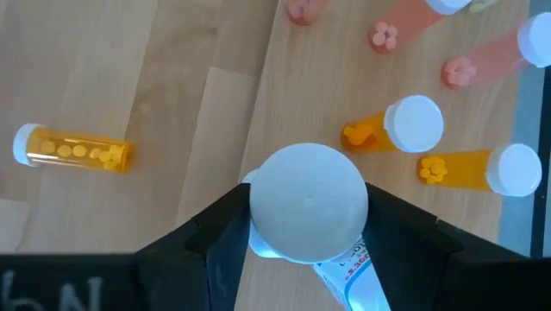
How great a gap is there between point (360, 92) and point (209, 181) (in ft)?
0.41

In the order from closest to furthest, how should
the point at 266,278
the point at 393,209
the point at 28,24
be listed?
the point at 393,209 → the point at 266,278 → the point at 28,24

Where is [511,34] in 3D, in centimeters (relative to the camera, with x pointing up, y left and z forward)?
(6.8, -13.4, 15.8)

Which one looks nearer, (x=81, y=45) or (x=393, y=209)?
(x=393, y=209)

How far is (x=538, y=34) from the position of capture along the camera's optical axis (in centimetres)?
14.7

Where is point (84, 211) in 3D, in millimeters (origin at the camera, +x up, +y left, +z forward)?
(-38, 129, 187)

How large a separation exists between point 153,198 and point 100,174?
0.129ft

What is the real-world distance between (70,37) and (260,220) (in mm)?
201

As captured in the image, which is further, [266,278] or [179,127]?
[179,127]

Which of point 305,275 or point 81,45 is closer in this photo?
point 305,275

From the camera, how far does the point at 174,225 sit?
0.20 m

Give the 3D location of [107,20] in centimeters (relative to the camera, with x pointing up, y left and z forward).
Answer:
(9.7, 12.1, 19.8)

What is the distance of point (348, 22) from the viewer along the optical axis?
0.19 m

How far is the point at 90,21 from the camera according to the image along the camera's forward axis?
0.20m

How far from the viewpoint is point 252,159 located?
0.547 ft

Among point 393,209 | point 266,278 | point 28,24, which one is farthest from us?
point 28,24

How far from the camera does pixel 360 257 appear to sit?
0.425 feet

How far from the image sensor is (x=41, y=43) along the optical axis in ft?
0.62

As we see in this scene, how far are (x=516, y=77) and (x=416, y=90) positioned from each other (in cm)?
8.8

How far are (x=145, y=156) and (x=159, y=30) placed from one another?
0.309 ft

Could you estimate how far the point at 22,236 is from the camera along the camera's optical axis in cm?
17.8

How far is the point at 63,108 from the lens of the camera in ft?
0.62

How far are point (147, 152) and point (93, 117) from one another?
0.04 metres
